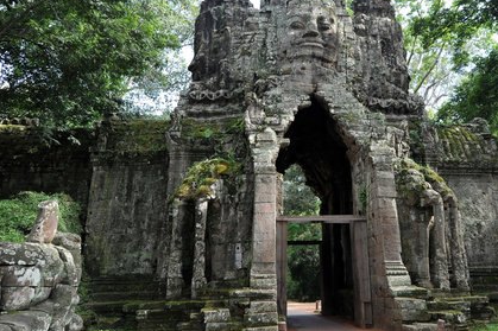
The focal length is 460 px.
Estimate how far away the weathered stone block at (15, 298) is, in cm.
426.6
